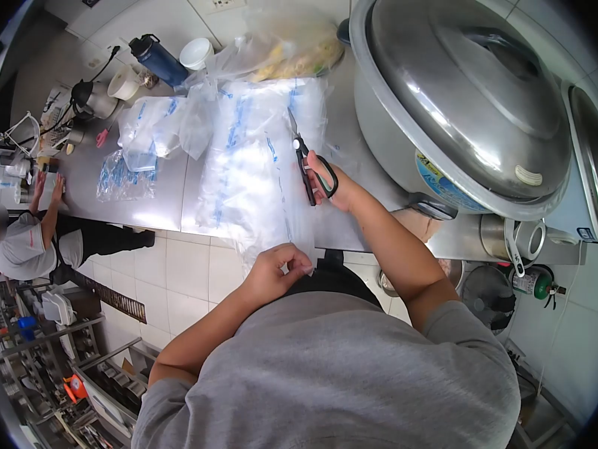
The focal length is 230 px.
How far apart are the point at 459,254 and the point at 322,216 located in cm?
35.2

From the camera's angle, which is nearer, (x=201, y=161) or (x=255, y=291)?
(x=255, y=291)

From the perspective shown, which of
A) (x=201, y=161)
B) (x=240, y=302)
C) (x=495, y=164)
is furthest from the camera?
(x=201, y=161)

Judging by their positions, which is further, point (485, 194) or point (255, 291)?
point (255, 291)

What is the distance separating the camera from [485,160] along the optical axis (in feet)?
0.613

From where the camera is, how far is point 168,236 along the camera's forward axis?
1520 millimetres

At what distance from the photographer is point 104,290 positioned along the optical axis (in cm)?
166.3

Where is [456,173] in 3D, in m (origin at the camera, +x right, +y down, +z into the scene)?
(0.181, -0.060, 0.215)

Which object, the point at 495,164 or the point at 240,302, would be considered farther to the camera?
the point at 240,302

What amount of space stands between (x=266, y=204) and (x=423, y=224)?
352 millimetres

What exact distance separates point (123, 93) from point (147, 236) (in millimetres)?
1200

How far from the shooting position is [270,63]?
437 mm

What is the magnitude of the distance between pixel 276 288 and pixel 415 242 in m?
0.239

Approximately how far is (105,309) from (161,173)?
2.250m

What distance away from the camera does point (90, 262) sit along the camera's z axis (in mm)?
1675

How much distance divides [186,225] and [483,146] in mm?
641

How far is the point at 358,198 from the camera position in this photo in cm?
38.5

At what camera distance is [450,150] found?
0.691ft

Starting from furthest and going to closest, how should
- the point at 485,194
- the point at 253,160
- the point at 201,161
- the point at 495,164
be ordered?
the point at 201,161
the point at 253,160
the point at 485,194
the point at 495,164

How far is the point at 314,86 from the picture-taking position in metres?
0.481

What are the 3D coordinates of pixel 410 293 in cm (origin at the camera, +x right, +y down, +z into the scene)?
(18.5, 11.3, 33.4)

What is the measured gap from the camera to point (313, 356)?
0.599ft

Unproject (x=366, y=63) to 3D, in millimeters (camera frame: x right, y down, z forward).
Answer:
(87, -202, 227)
